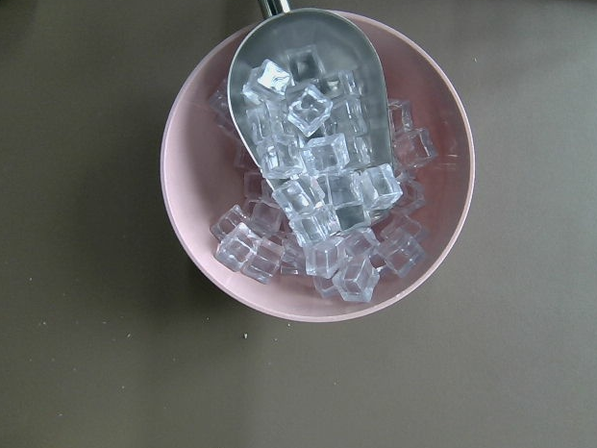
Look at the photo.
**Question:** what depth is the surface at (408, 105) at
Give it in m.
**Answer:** ~0.322 metres.

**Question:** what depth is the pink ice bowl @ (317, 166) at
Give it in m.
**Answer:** ~0.284 metres.

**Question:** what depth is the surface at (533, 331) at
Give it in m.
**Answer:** ~0.366 metres.

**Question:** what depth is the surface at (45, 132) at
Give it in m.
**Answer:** ~0.384 metres.

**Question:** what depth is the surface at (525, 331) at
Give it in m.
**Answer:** ~0.366 metres.

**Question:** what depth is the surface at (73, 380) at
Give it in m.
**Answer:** ~0.374 metres.

